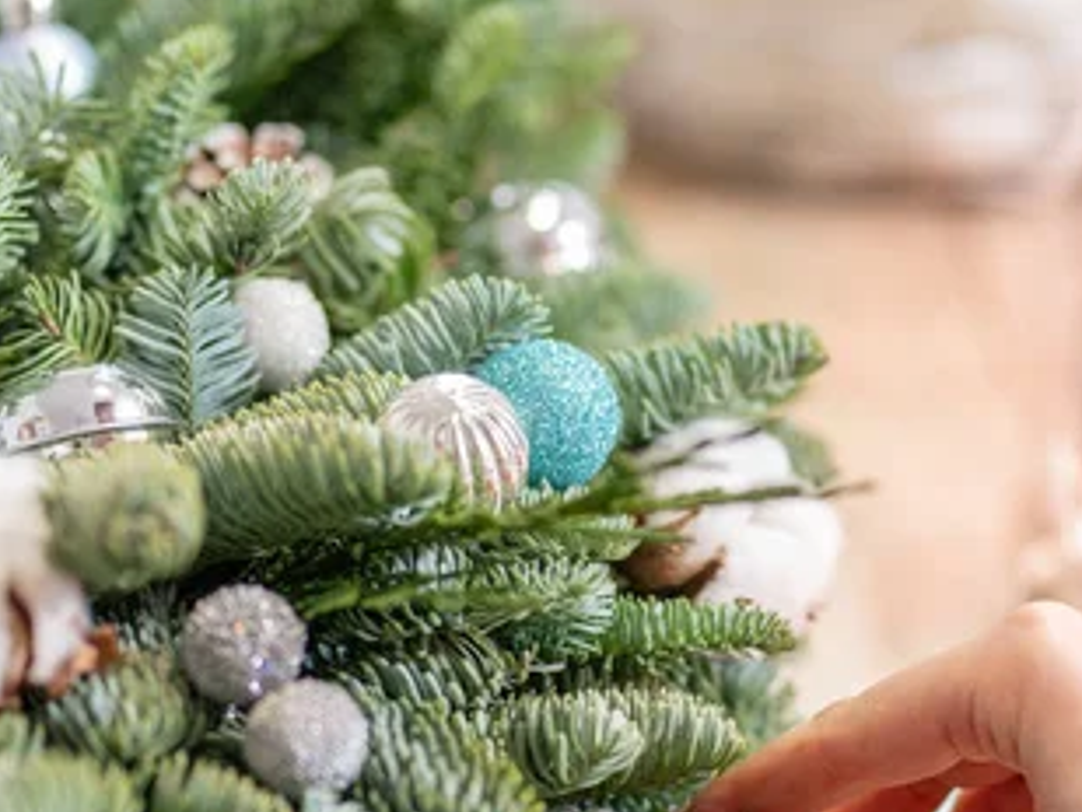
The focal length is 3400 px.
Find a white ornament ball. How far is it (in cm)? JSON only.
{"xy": [463, 432], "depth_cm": 64.2}
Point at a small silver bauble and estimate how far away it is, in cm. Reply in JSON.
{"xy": [78, 414], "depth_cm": 65.0}
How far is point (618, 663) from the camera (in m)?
0.694
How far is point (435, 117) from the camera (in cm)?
86.5
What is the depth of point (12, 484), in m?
0.596
